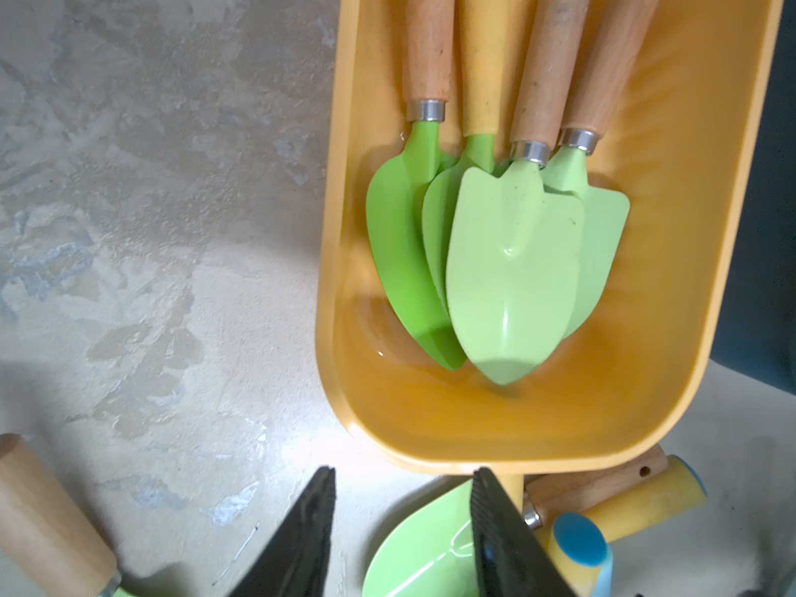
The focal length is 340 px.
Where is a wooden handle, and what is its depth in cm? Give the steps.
Pixel: (552, 34)
Edges: (524, 65), (571, 75)
Span in the image = sqrt((571 - 524)^2 + (75 - 65)^2) = 48 px
Actual span: about 2.2 cm
Depth = focal length * actual span / span in the image = 340 * 2.2 / 48 = 15.6 cm
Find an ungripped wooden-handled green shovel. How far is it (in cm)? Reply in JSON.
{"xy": [401, 181], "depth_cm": 16.0}
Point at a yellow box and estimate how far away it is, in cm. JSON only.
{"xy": [595, 407], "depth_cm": 15.9}
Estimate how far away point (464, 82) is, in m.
0.159
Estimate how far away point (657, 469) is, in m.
0.188
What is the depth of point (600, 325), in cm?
18.7
